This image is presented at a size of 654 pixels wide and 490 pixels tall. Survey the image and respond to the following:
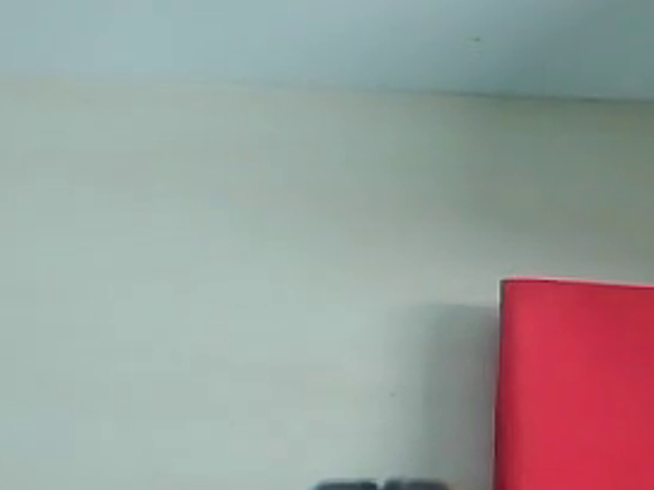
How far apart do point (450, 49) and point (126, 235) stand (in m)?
0.22

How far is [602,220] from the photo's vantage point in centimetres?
54.8

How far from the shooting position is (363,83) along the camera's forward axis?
0.68m

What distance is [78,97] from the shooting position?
26.72 inches

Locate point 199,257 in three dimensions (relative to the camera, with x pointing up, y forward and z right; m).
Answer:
(-0.005, 0.527, -0.056)

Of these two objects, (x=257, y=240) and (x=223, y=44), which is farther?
(x=223, y=44)

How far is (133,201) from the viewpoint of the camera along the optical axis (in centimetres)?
57.4

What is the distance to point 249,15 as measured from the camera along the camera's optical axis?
664mm

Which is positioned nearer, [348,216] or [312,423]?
[312,423]

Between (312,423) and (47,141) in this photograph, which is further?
(47,141)

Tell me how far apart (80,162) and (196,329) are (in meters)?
0.17

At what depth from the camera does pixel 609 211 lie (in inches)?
21.83

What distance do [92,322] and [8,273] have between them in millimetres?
56

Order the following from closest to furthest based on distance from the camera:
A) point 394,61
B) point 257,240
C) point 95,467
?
point 95,467, point 257,240, point 394,61

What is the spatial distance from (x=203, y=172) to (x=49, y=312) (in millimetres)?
133

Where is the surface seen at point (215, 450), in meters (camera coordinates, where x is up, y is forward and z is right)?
(-0.072, 0.416, -0.039)

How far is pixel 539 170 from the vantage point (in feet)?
1.94

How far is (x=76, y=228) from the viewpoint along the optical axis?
1.813 feet

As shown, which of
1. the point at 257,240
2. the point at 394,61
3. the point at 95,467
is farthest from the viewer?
the point at 394,61

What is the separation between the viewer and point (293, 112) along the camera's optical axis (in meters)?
0.66

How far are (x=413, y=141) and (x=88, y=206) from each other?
0.17 metres

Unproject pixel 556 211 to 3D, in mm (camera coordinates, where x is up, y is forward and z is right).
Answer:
(16, 556, 108)

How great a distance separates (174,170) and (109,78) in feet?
0.41
